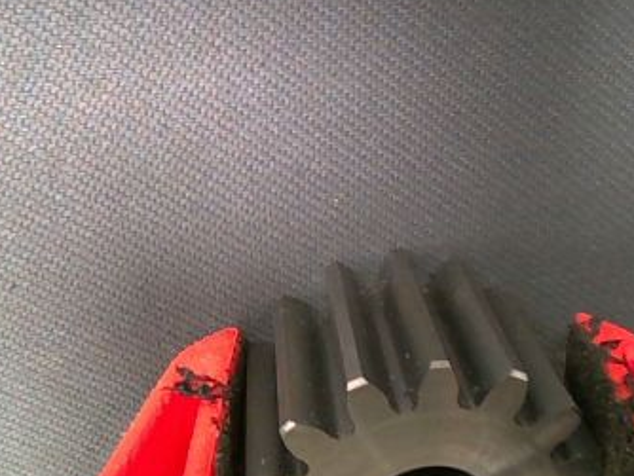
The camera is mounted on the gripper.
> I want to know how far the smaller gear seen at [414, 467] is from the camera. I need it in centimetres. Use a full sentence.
Looking through the camera, the smaller gear seen at [414, 467] is about 8.0 centimetres away.
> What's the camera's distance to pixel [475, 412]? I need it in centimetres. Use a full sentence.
From the lens, pixel [475, 412] is about 7.8 centimetres away.
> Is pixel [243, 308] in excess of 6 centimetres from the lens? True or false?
true
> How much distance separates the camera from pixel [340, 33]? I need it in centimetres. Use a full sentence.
Measured from the camera, pixel [340, 33] is 8.5 centimetres away.
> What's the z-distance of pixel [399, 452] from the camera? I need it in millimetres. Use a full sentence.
The z-distance from the camera to pixel [399, 452] is 79 millimetres.
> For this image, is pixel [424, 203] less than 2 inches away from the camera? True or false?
false
